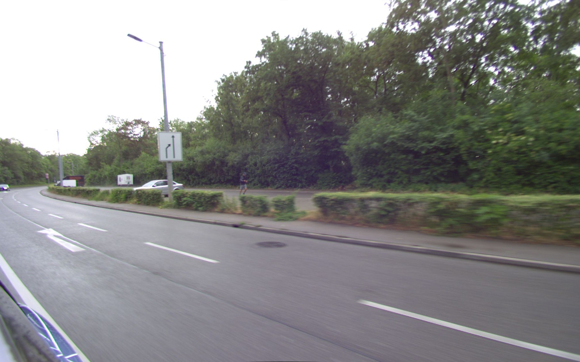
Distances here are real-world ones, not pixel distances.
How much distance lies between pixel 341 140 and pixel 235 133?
21191 mm

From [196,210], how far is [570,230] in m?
13.2

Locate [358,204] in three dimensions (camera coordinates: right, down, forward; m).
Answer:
(2.21, 0.72, 9.12)

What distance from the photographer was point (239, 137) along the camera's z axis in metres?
45.2

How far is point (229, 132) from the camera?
44.5m

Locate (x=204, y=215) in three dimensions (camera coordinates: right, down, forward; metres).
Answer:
(-3.42, 1.47, 12.79)

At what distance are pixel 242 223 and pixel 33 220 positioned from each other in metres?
10.3

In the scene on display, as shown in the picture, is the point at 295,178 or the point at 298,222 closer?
the point at 298,222

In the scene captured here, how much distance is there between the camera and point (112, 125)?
79.4 meters

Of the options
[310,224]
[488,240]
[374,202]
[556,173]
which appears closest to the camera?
[488,240]

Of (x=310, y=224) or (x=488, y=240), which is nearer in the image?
(x=488, y=240)

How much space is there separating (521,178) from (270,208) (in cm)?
1415

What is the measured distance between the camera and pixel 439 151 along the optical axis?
737 inches

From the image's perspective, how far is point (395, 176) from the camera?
827 inches

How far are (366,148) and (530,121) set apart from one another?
8995 millimetres

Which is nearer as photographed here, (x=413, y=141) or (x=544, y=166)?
(x=544, y=166)

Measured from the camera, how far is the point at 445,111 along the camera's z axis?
21096 mm

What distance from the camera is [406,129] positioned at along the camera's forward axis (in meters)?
20.1

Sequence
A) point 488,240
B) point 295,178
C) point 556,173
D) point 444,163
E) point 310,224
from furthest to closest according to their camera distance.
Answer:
point 295,178, point 444,163, point 556,173, point 310,224, point 488,240

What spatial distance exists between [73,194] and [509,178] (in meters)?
39.2

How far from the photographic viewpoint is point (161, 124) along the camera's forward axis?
62.7 metres

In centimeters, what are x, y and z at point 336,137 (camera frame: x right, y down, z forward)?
(471, -385, 2772)

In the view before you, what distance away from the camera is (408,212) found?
8209 mm
